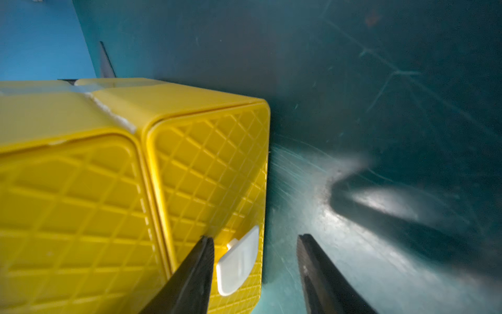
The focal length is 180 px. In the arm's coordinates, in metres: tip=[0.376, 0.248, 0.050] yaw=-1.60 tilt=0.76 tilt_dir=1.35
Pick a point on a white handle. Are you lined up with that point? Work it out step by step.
White handle: pixel (238, 262)
Spot straight below the gripper: (298, 213)
Offset right in the image ≈ -0.015 m
Offset up in the image ≈ -0.016 m
Image right, in the arm's axes = (cos(yaw), sin(yaw)) = (cos(-1.60), sin(-1.60)) = (-0.029, -1.000)
Image up, in the arm's axes = (-sin(yaw), cos(yaw)) = (1.000, -0.029)
Move = offset right × image right + offset up × image up = -0.015 × (-0.029, -1.000) + (-0.016) × (1.000, -0.029) = (-0.016, 0.015) m
Goal = tip + move = (0.376, 0.248) + (-0.016, 0.015) = (0.360, 0.263) m
Length of the move = √((-0.016)² + 0.015²) = 0.022 m
Lined up (within 0.02 m)? 0.022 ≥ 0.02, so no
